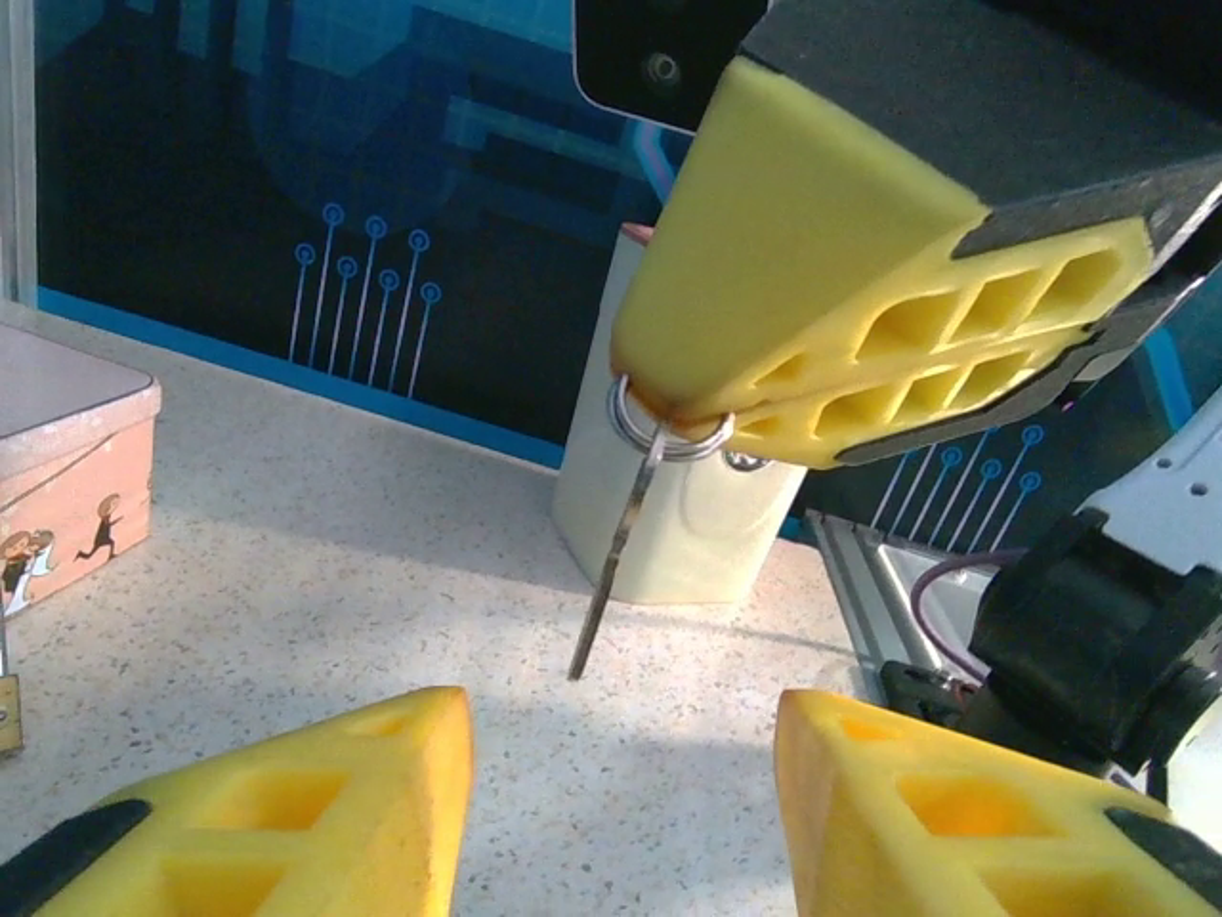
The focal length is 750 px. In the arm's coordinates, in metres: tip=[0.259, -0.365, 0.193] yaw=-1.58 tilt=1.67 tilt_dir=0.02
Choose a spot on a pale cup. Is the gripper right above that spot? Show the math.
Pale cup: at (688, 518)
Going straight down, the gripper lands at: (621, 730)
Gap right in the image: about 0.069 m
Gap up in the image: about 0.316 m
Image right, in the arm's axes = (cos(yaw), sin(yaw)) = (cos(-1.58), sin(-1.58)) = (-0.009, -1.000)
Image up, in the arm's axes = (-sin(yaw), cos(yaw)) = (1.000, -0.009)
Move = gap right * image right + gap up * image up = 0.069 * (-0.009, -1.000) + 0.316 * (1.000, -0.009) = (0.315, -0.072) m
New position = tip + move = (0.259, -0.365) + (0.315, -0.072) = (0.574, -0.437) m
Distance to move = sqrt(0.315^2 + (-0.072)^2) = 0.323 m
Lined up (within 0.02 m)? 0.323 >= 0.02, so no
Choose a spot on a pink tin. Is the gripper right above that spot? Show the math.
Pink tin: at (67, 480)
Going straight down, the gripper lands at: (621, 730)
Gap right in the image: about -0.208 m
Gap up in the image: about 0.205 m
Image right, in the arm's axes = (cos(yaw), sin(yaw)) = (cos(-1.58), sin(-1.58)) = (-0.009, -1.000)
Image up, in the arm's axes = (-sin(yaw), cos(yaw)) = (1.000, -0.009)
Move = gap right * image right + gap up * image up = -0.208 * (-0.009, -1.000) + 0.205 * (1.000, -0.009) = (0.207, 0.206) m
New position = tip + move = (0.259, -0.365) + (0.207, 0.206) = (0.466, -0.159) m
Distance to move = sqrt(0.207^2 + 0.206^2) = 0.292 m
Lined up (within 0.02 m)? 0.292 >= 0.02, so no
